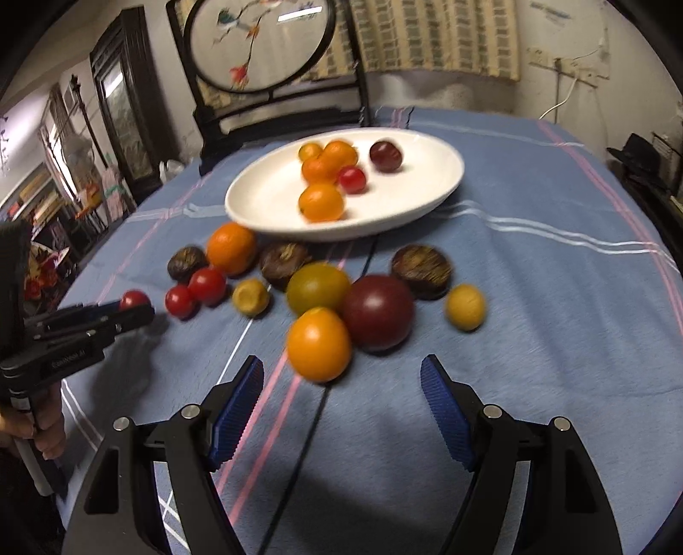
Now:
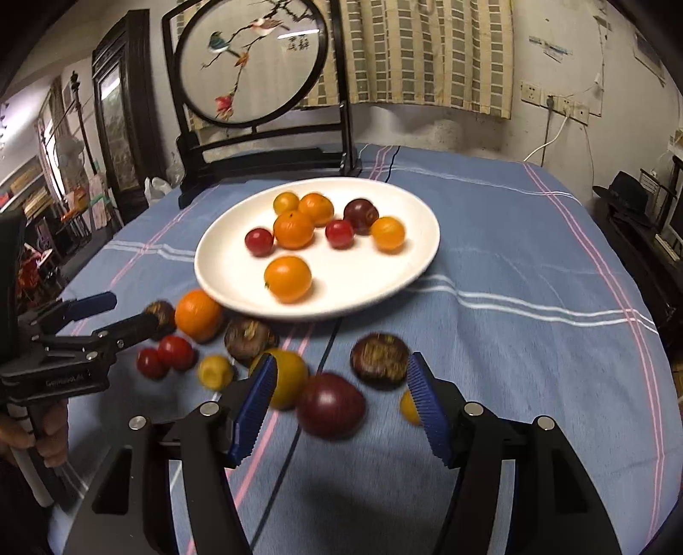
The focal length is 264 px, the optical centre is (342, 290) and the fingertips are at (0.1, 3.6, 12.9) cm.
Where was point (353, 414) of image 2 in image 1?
[401, 315]
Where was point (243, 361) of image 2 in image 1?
[279, 283]
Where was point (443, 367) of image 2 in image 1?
[483, 276]
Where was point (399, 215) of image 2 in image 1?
[422, 152]
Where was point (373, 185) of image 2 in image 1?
[394, 132]
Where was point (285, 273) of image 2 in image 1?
[319, 197]
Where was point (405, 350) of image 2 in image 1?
[445, 259]
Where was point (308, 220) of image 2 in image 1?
[335, 161]
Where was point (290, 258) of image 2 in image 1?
[322, 187]
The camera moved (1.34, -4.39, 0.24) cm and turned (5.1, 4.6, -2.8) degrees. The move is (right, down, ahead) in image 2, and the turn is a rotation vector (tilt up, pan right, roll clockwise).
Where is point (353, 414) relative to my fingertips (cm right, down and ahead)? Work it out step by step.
In image 1: (401, 315)
Lens distortion: too large to triangulate
Estimated depth ≈ 12.8 cm
Right of the camera ≈ 0.6 cm
Down from the camera ≈ 6.5 cm
From the fingertips = (right, down, depth) - fingertips = (0.6, 6.5, 12.8) - (0.1, 3.6, 12.9) = (0.5, 2.9, -0.1) cm
Between the fingers? no
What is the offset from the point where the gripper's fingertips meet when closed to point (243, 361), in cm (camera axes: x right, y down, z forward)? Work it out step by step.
In image 1: (279, 283)
Lens distortion: too large to triangulate
Estimated depth ≈ 17.7 cm
Right of the camera ≈ -7.3 cm
Down from the camera ≈ 5.2 cm
From the fingertips = (right, down, depth) - fingertips = (-7.3, 5.2, 17.7) - (0.1, 3.6, 12.9) = (-7.4, 1.6, 4.8) cm
Between the fingers? no
